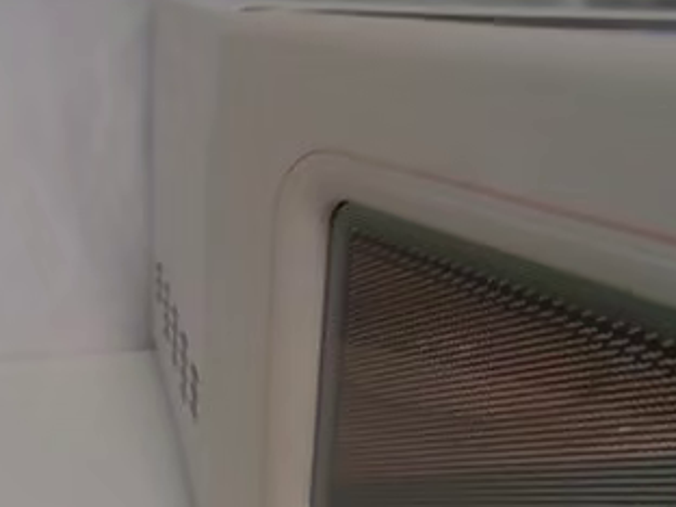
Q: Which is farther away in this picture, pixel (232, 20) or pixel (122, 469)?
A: pixel (122, 469)
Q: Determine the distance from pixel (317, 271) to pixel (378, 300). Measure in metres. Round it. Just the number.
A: 0.03
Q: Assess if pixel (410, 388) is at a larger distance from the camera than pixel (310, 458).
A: No
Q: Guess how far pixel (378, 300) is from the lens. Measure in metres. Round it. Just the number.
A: 0.28
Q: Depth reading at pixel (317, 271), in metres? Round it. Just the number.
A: 0.29
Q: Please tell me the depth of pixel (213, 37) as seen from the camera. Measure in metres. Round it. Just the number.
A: 0.31
